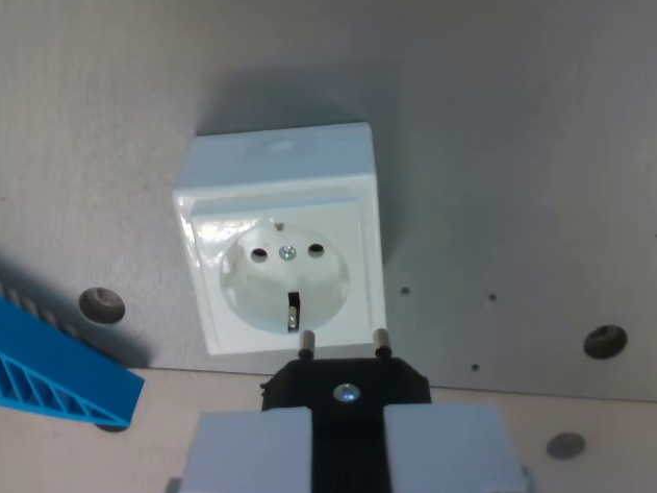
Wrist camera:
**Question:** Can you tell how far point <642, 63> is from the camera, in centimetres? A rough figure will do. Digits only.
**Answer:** 21

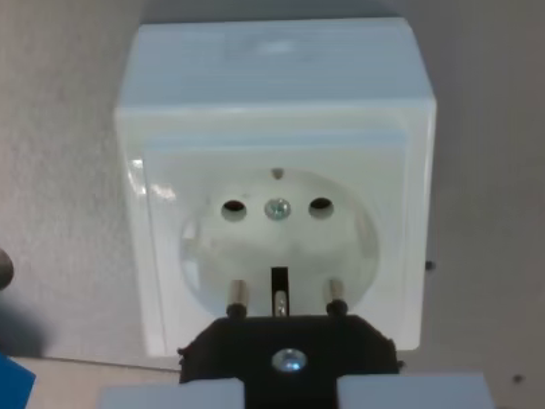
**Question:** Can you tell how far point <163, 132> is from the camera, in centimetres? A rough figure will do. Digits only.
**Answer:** 15

